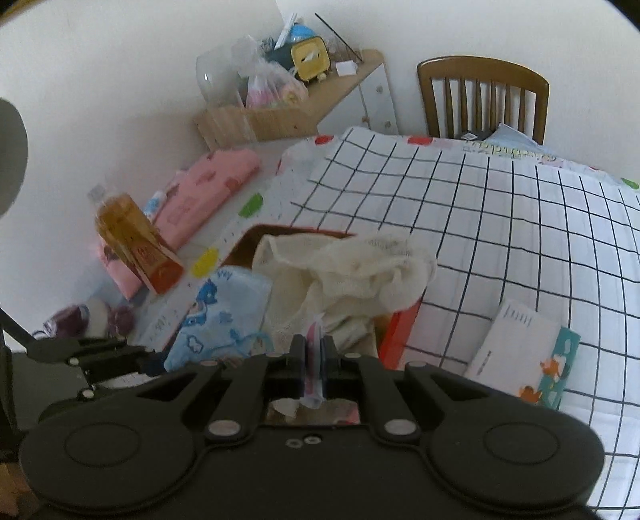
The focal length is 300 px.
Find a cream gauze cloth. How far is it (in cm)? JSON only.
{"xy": [345, 282], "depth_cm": 20.5}
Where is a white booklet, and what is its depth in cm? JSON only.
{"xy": [525, 358], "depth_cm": 17.9}
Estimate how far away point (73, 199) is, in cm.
46.3
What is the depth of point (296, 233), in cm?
29.0
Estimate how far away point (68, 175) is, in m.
0.440
